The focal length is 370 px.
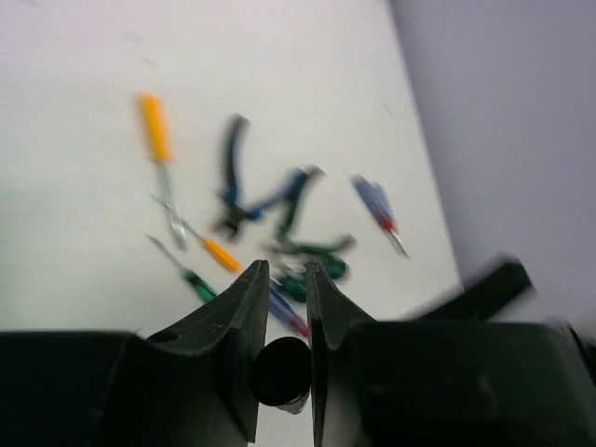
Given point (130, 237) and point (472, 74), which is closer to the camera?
point (130, 237)

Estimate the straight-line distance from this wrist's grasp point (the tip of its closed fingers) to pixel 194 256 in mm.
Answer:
248

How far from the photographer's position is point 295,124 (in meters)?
0.498

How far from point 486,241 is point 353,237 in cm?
35.7

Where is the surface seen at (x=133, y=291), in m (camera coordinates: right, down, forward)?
(-0.153, 0.058, 0.332)

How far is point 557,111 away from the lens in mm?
602

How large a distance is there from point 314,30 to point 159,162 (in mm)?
346

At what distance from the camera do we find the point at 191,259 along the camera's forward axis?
372 mm

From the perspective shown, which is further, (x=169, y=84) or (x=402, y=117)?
(x=402, y=117)

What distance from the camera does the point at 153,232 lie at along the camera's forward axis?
1.153 ft

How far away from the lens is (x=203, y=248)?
0.382 meters

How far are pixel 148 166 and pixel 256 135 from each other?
14.4 cm

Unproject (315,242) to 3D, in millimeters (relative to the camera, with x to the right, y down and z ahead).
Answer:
(19, 19, 487)

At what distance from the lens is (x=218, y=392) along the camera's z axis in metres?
0.063

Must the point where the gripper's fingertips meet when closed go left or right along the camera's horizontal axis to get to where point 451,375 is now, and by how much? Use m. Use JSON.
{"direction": "right", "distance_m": 0.019}

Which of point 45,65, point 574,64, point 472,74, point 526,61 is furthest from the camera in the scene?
point 472,74

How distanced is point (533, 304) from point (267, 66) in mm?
639

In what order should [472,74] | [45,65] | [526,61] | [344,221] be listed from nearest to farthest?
[45,65] → [344,221] → [526,61] → [472,74]

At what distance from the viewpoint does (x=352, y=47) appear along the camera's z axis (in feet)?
2.023

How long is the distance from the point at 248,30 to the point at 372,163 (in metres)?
0.271

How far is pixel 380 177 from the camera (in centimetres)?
60.6

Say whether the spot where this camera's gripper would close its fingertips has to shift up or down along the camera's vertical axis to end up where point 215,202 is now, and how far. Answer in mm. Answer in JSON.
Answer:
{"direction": "up", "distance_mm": 45}

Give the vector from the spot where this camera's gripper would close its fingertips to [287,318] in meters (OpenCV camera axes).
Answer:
(-0.010, 0.089, 0.277)

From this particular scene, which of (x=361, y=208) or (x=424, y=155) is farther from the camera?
(x=424, y=155)

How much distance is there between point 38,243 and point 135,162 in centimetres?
11.0

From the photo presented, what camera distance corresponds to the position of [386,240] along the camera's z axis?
591mm

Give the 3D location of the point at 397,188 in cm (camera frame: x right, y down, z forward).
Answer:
(16.9, -6.9, 63.5)
